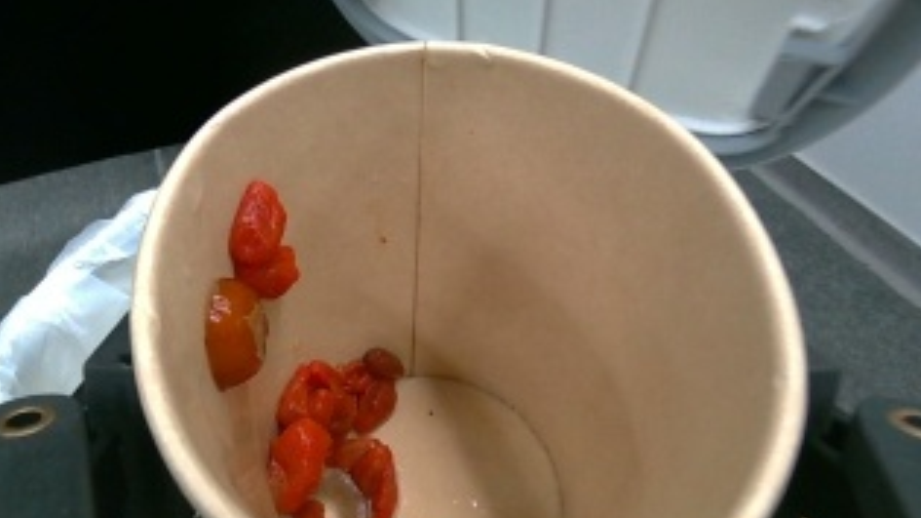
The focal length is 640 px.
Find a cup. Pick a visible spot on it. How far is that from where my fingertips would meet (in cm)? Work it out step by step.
Where the fingertips would meet: at (419, 288), depth ≈ 11.2 cm
Cup: at (568, 308), depth ≈ 12.6 cm
Forward = object depth - fingertip depth = 12.6 - 11.2 = 1.4 cm
Right of the fingertips ≈ 3.1 cm
Down from the fingertips ≈ 0.5 cm
Total distance = √(forward² + right² + down²) = √(1.4² + 3.1² + 0.5²) = 3.4 cm
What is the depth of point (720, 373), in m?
0.079
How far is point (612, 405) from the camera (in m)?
0.115
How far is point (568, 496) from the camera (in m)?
0.141
